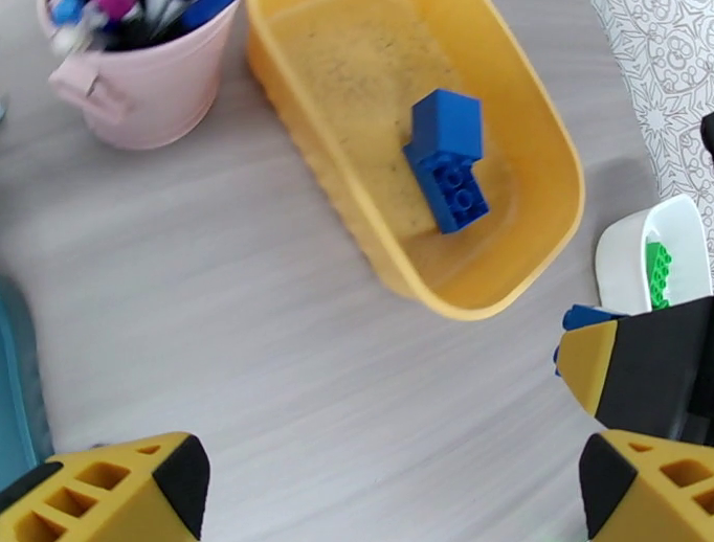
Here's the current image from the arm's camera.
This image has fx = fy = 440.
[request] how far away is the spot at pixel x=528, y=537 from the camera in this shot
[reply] Approximately 33 centimetres.
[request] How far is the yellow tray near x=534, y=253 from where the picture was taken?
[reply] Maybe 27 centimetres.
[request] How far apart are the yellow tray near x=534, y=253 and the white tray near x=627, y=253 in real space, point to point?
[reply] Approximately 12 centimetres.
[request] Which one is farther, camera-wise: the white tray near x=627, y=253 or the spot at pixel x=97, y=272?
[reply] Probably the white tray near x=627, y=253.
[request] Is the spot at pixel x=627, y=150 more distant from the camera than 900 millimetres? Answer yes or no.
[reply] No.
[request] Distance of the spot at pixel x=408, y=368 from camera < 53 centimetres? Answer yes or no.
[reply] Yes.
